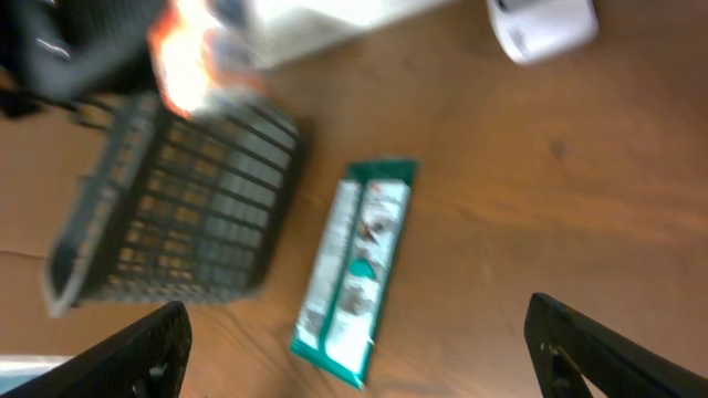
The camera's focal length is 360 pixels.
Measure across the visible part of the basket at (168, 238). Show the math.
Actual size ≈ 34.8 cm
Edge pixels: (85, 182), (272, 249)
Size in the image = √((272 - 85)² + (249 - 182)²) = 199 px
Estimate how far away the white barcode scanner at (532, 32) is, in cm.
37.1
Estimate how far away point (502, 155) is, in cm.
40.8
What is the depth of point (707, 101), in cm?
29.8
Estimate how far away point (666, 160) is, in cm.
30.3
